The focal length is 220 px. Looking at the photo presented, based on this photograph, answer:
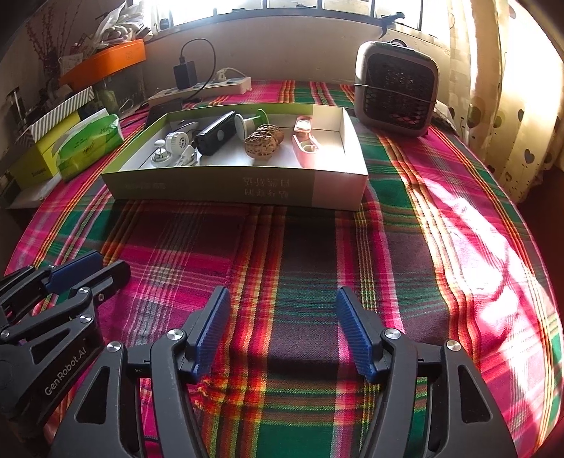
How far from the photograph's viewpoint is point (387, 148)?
0.778 feet

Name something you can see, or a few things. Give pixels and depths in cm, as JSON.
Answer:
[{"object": "pink holder", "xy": [305, 145], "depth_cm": 20.8}, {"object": "small grey fan heater", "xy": [396, 89], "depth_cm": 21.9}]

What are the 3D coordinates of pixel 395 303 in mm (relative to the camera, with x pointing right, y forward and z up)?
(70, 118, -45)

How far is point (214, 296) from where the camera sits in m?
0.099

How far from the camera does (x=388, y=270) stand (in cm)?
13.3

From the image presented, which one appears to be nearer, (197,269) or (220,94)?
(197,269)

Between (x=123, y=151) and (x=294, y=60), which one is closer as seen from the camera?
(x=123, y=151)

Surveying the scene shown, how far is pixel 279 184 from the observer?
154 millimetres

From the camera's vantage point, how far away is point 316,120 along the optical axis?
24.8 centimetres

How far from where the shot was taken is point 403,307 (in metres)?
0.115

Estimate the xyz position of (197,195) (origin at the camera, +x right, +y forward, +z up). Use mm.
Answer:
(-68, 170, 27)

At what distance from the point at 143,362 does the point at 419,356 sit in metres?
0.104

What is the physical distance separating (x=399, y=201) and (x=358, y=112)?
0.170 metres

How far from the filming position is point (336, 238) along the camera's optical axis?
15.1 cm

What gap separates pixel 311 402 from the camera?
0.085 metres

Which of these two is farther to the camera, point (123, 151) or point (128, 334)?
point (123, 151)

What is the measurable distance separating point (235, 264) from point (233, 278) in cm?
1.1

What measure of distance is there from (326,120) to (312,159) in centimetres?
8.9
